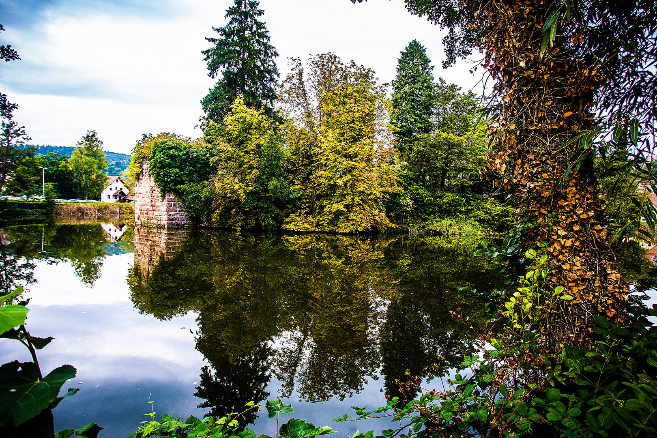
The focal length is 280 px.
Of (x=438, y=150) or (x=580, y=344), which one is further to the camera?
(x=438, y=150)

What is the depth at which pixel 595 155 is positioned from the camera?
182cm

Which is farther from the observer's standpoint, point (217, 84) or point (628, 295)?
point (217, 84)

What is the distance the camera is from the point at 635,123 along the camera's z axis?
122cm

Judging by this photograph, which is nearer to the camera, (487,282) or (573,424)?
(573,424)

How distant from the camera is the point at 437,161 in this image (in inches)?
630

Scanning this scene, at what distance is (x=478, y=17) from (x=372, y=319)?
11.2ft

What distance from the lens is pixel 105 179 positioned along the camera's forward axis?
134 feet

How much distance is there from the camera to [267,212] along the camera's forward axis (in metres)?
14.7

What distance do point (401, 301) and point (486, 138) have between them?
2937 millimetres

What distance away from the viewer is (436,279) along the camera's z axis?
5.69 m

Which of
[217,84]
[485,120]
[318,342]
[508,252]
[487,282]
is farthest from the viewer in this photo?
[217,84]

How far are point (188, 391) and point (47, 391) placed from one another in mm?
2141

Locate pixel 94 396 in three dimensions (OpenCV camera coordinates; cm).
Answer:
(-194, 147, 233)

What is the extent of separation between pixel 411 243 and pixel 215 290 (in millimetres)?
8200

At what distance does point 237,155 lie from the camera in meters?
14.2

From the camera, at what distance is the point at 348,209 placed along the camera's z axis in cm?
1420

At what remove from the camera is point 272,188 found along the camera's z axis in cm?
1354

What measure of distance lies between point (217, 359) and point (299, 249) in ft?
20.6

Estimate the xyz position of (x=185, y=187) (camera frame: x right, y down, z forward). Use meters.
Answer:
(-7.78, -1.71, 15.24)

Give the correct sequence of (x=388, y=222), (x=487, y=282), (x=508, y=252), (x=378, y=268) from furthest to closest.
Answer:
(x=388, y=222), (x=378, y=268), (x=487, y=282), (x=508, y=252)

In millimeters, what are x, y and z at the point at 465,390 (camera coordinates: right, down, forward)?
(718, 898, 1473)

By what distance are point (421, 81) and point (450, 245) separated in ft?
42.4
